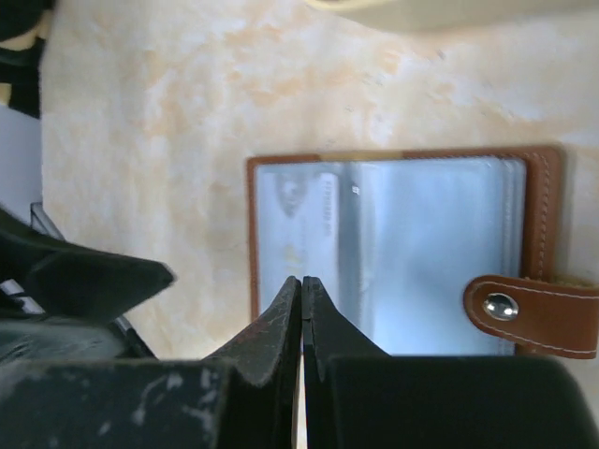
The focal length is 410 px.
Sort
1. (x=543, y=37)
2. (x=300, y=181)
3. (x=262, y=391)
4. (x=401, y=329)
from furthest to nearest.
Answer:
(x=300, y=181) > (x=401, y=329) > (x=543, y=37) > (x=262, y=391)

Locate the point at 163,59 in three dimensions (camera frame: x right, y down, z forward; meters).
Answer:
(-0.100, -0.122, 0.302)

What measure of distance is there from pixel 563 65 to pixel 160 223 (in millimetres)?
290

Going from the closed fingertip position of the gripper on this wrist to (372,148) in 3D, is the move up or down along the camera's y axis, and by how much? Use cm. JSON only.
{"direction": "up", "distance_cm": 5.5}

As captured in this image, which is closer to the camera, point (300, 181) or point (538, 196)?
point (538, 196)

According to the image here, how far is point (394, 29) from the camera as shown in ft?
0.503

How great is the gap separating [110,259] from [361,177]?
140 mm

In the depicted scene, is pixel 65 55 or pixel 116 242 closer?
pixel 116 242

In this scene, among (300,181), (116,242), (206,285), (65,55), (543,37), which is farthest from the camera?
(65,55)

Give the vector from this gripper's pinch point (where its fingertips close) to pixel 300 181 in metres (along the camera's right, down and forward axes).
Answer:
(-0.001, -0.042, 0.046)

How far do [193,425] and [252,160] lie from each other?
21.0 centimetres

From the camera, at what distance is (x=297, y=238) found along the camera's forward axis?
0.660 ft

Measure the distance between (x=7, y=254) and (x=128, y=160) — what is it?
16.3cm

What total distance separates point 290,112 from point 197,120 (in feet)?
0.307

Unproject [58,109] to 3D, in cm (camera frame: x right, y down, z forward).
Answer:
(-29.2, -13.9, 49.9)

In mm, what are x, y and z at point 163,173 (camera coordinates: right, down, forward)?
(-106, -40, 319)

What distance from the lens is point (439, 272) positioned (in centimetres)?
14.3

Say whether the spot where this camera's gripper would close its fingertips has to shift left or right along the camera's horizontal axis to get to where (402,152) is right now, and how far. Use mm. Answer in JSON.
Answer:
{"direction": "right", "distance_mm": 41}

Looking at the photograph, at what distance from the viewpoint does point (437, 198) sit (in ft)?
0.469

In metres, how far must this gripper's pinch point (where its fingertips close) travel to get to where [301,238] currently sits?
0.052

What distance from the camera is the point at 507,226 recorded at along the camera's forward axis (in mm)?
130

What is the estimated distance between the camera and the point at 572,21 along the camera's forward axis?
4.67 inches

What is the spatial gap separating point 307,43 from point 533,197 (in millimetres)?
127

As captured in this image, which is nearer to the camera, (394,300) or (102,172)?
(394,300)

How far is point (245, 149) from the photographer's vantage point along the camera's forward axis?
0.241 meters

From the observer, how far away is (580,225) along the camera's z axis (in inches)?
4.82

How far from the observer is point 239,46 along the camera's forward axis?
9.28 inches
